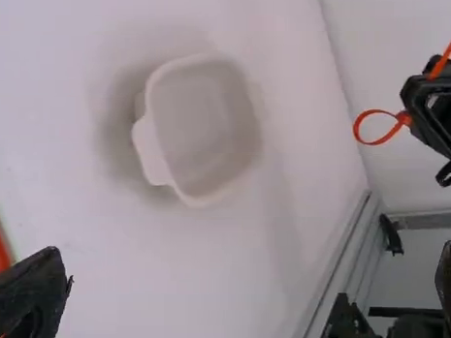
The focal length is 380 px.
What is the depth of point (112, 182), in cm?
32.9
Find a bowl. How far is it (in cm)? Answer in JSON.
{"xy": [192, 129], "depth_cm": 43.1}
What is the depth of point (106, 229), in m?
0.316
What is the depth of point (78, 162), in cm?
30.5
